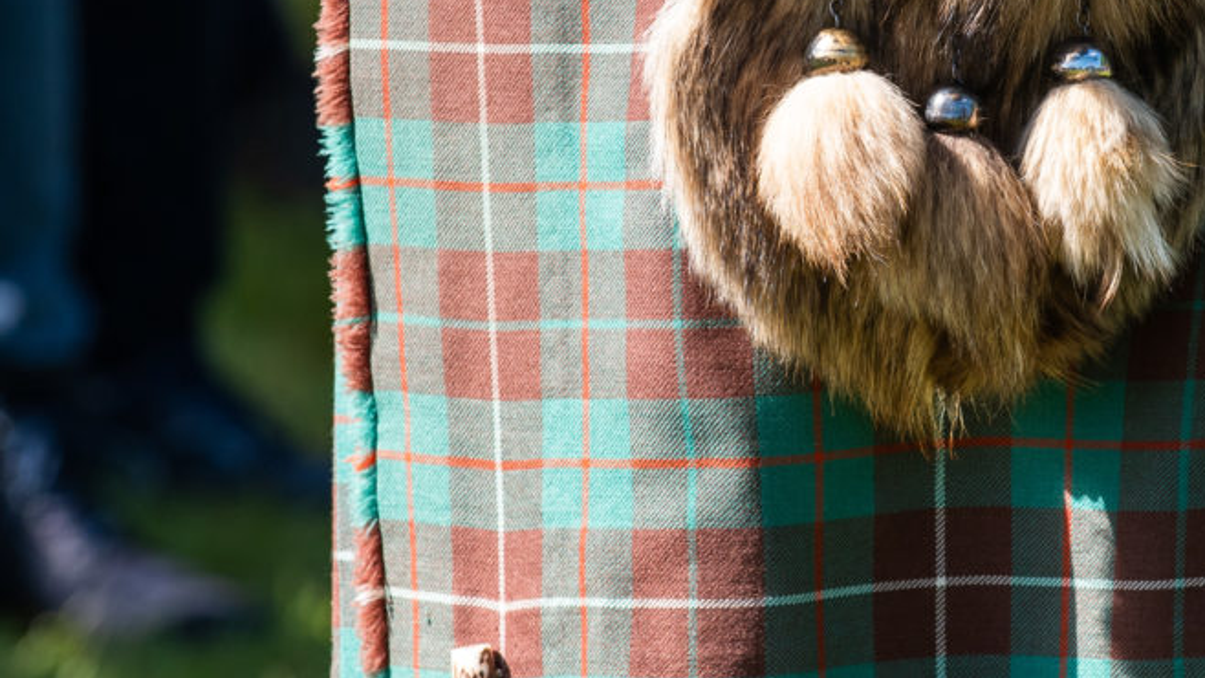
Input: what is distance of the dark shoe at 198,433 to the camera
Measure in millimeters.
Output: 2662 mm
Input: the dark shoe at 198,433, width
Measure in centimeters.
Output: 8.6 cm
